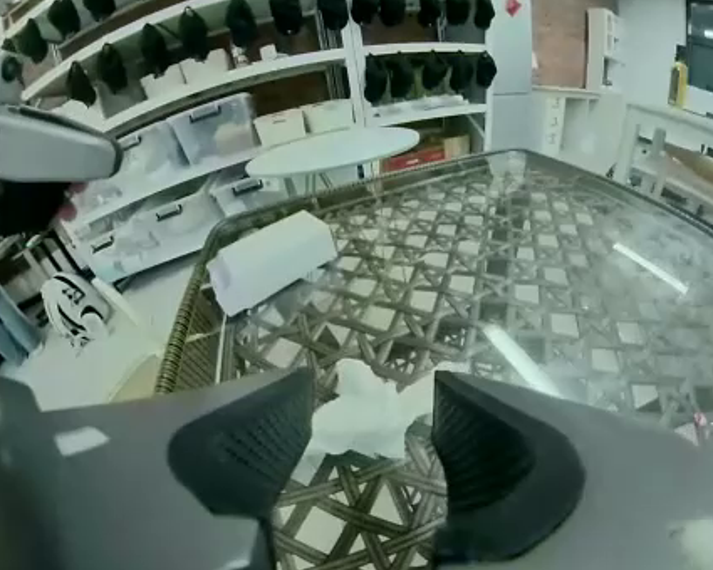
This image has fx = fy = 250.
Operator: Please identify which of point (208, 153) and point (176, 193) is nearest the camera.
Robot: Point (208, 153), it seems.
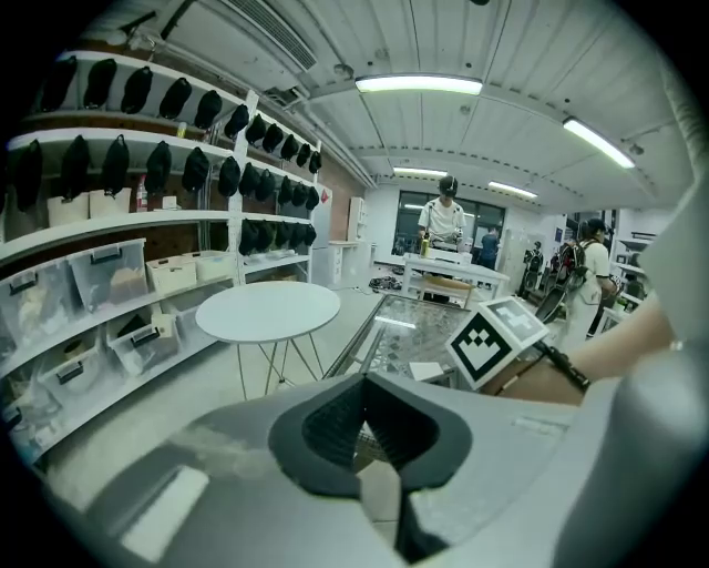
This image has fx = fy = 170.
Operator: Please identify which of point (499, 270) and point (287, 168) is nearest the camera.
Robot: Point (287, 168), it seems.
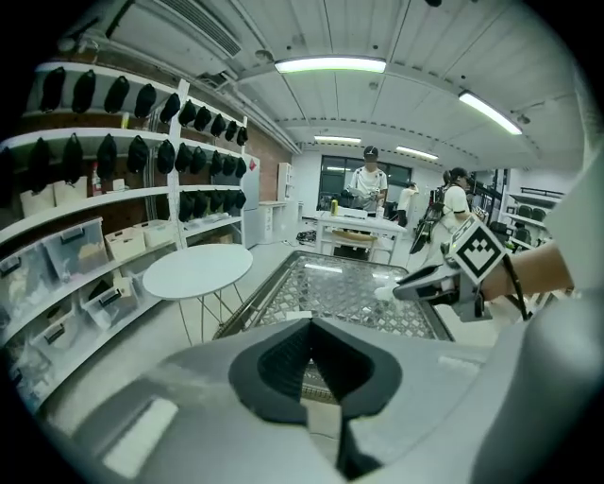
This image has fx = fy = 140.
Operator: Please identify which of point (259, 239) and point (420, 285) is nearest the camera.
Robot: Point (420, 285), it seems.
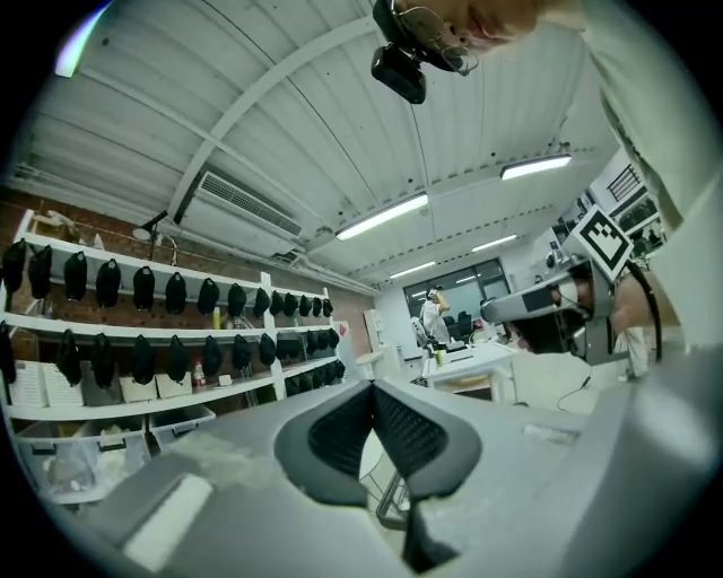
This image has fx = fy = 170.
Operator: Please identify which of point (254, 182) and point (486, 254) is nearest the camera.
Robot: Point (254, 182), it seems.
